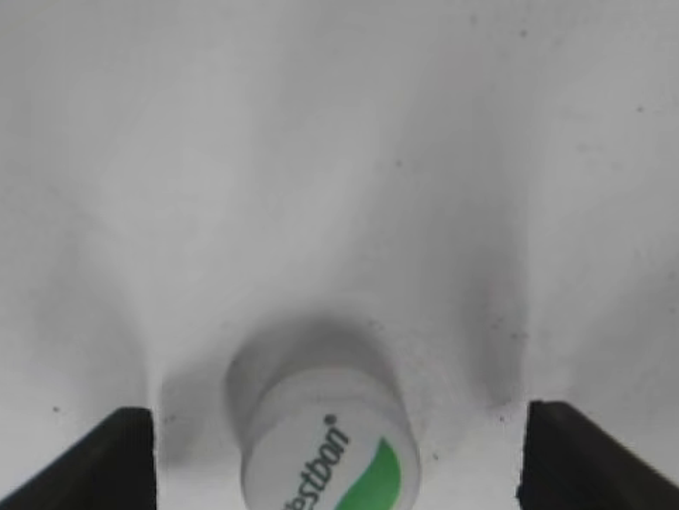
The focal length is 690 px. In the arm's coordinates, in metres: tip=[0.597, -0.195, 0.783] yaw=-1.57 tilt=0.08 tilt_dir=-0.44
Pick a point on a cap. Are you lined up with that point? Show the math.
Cap: at (323, 469)
Where the gripper would land: (344, 457)
Error right in the image: about -0.004 m
Error up in the image: about 0.003 m
Image right, in the arm's axes = (cos(yaw), sin(yaw)) = (cos(-1.57), sin(-1.57)) = (0.001, -1.000)
Image up, in the arm's axes = (-sin(yaw), cos(yaw)) = (1.000, 0.001)
Move = error right * image right + error up * image up = -0.004 * (0.001, -1.000) + 0.003 * (1.000, 0.001) = (0.003, 0.004) m
Goal = tip + move = (0.597, -0.195) + (0.003, 0.004) = (0.600, -0.191) m
Distance to move = sqrt(0.003^2 + 0.004^2) = 0.005 m
Lined up (within 0.02 m)? 0.005 < 0.02, so yes
